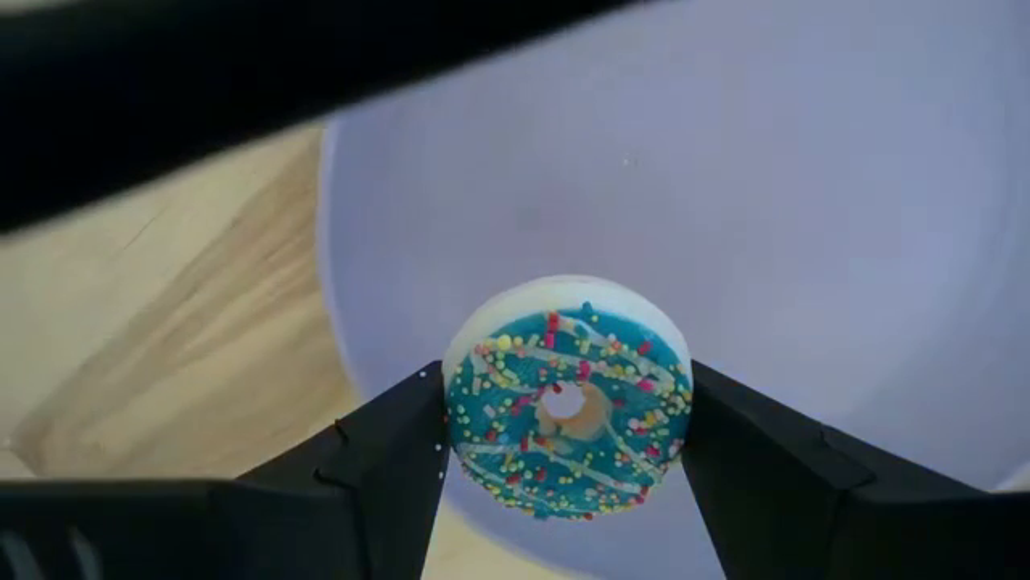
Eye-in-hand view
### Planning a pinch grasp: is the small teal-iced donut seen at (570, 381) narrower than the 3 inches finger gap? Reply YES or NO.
YES

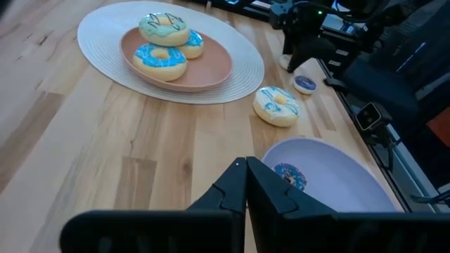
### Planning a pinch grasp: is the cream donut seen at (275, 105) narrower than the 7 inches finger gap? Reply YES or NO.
YES

